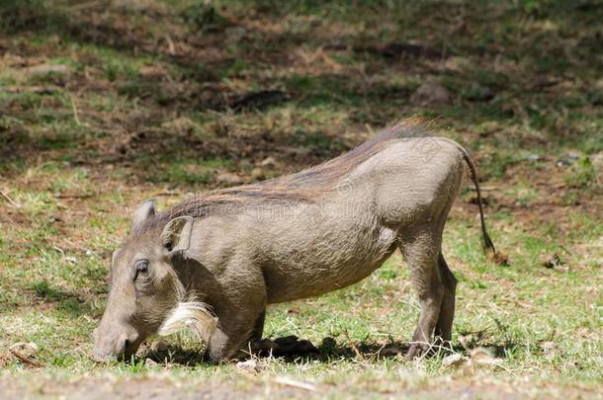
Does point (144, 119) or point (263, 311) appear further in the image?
point (144, 119)

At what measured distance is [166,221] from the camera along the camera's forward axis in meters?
8.44

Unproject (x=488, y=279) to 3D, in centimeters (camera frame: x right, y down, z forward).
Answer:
(100, 42, 1115)

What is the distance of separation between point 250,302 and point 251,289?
0.20ft

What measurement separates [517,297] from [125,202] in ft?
9.44

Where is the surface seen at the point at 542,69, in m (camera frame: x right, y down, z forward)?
(2.08, -1.13, 18.02)

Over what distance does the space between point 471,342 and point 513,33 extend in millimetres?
10543

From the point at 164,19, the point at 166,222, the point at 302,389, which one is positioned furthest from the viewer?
the point at 164,19

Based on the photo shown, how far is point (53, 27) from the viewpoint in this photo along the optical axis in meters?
17.7

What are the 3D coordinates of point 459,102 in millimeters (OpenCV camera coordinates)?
(1236, -767, 16328)

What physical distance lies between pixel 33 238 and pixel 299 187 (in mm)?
2945

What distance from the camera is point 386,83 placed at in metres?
17.0

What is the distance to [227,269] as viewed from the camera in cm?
829

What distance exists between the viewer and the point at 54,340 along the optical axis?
349 inches

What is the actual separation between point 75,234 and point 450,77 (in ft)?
21.1

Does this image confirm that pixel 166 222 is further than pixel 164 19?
No

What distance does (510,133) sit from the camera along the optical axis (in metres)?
15.2

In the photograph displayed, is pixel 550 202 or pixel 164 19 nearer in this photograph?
pixel 550 202

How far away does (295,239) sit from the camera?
843cm

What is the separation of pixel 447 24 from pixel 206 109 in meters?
4.86

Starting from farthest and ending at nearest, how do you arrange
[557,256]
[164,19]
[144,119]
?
[164,19] > [144,119] > [557,256]

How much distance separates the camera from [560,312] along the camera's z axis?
10133mm

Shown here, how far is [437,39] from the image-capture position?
19.1 meters
